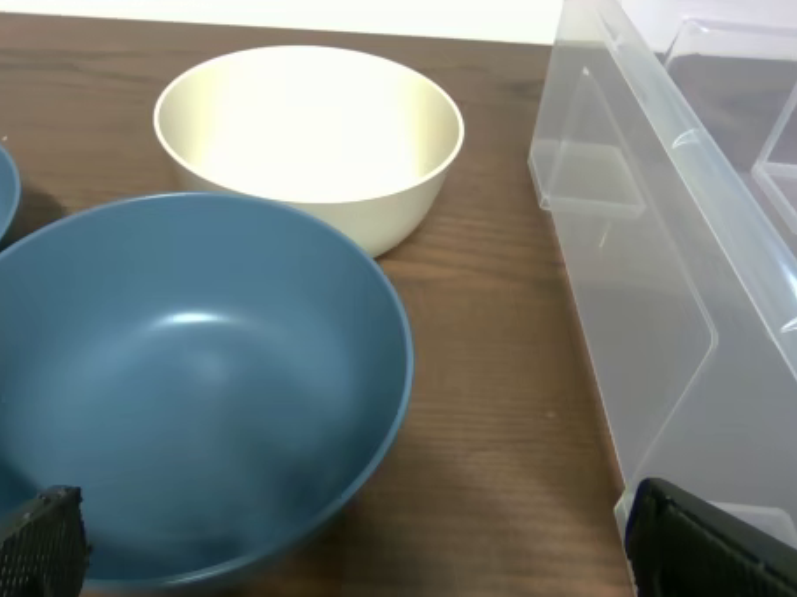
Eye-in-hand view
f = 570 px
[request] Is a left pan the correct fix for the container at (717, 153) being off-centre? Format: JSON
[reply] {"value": "no"}
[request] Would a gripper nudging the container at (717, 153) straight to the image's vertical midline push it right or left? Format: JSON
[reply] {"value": "left"}
